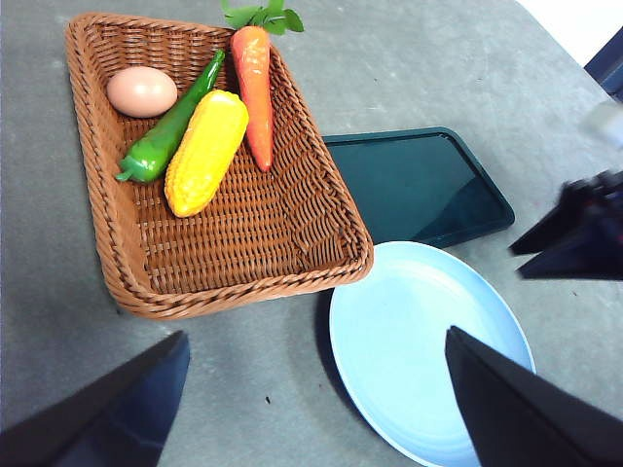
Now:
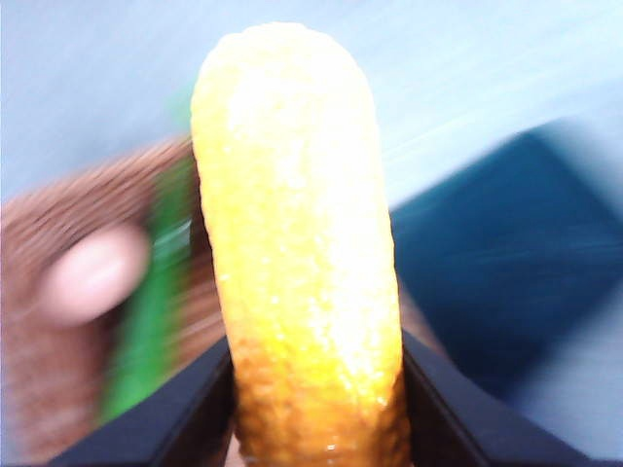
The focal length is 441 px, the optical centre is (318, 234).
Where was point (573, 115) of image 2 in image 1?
[463, 134]
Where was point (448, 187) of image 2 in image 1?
[373, 138]
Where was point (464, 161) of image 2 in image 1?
[387, 130]
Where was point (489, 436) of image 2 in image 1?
on the gripper
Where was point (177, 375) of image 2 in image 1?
on the gripper
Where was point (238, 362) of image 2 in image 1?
moved
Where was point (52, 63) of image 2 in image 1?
out of view
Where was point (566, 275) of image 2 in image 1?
[434, 206]
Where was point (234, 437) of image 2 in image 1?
moved
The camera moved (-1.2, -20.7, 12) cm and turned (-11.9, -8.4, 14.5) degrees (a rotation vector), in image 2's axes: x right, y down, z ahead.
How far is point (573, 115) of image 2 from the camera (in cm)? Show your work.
Same point in image 1: (463, 134)
Lens distortion: small
Without the rotation = (463, 134) rotated by (11.9, 8.4, -14.5) degrees = (507, -26)
Shift in y = -26 - 115 = -141 px
Pixels from centre = -26 - 234 = -260 px
Depth = (focal length × move down - pixels from centre × move ahead) / shift = (441 × (-20.7) - (-260) × 12) / (-141) = (-9128.7 - (-3120)) / (-141) = -6008.7 / (-141) = 42.6 cm
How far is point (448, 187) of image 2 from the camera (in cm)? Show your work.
Same point in image 1: (373, 138)
Lens distortion: small
Without the rotation = (373, 138) rotated by (11.9, 8.4, -14.5) degrees = (405, 12)
Shift in y = 12 - 187 = -175 px
Pixels from centre = 12 - 234 = -222 px
Depth = (focal length × move down - pixels from centre × move ahead) / shift = (441 × (-20.7) - (-222) × 12) / (-175) = (-9128.7 - (-2664)) / (-175) = -6464.7 / (-175) = 36.9 cm
